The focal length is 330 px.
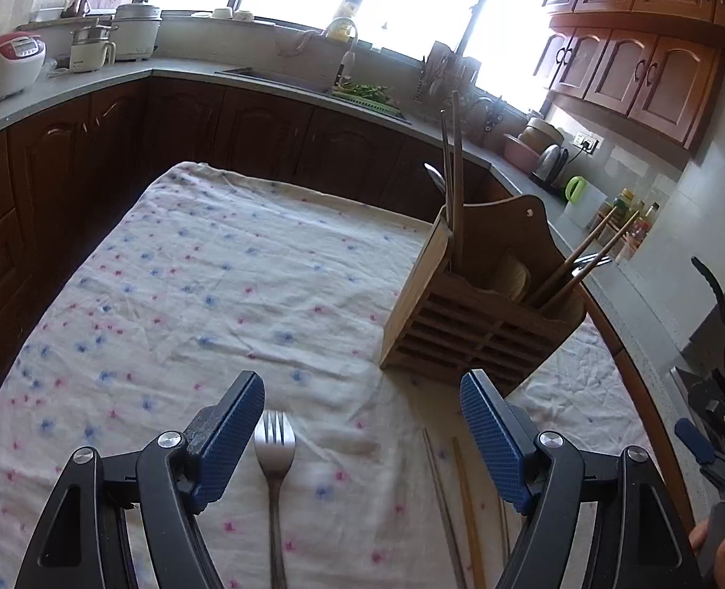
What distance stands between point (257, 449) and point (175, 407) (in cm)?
6.9

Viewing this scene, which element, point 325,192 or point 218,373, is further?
point 325,192

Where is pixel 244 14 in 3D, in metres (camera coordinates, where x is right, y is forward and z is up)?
(-0.623, 1.188, 1.482)

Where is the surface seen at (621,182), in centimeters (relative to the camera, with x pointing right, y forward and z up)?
(112.4, 104.1, 47.6)

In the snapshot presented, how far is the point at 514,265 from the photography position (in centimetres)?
25.2

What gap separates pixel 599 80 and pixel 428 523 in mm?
1519

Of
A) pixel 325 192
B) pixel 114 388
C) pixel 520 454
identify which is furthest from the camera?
pixel 325 192

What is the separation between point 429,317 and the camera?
10.12 inches

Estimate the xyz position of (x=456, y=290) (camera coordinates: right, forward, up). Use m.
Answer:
(0.070, 0.238, 0.003)

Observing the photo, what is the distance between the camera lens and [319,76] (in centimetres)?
138.0

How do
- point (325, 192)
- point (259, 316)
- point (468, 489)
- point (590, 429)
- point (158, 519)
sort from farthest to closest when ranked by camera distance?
1. point (325, 192)
2. point (590, 429)
3. point (259, 316)
4. point (468, 489)
5. point (158, 519)

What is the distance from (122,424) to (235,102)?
119.6 centimetres

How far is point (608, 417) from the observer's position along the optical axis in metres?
0.349

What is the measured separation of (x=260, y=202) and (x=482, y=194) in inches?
39.25

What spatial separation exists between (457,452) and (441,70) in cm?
154.9

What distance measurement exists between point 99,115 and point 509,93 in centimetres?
204.8

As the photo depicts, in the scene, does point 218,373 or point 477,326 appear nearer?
point 218,373

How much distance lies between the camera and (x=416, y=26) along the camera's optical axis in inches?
53.15

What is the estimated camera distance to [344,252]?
416 millimetres

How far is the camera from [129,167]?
40.75 inches

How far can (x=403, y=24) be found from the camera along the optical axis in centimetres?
134.3

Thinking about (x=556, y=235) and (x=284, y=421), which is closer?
(x=284, y=421)

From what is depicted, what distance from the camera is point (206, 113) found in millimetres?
1019
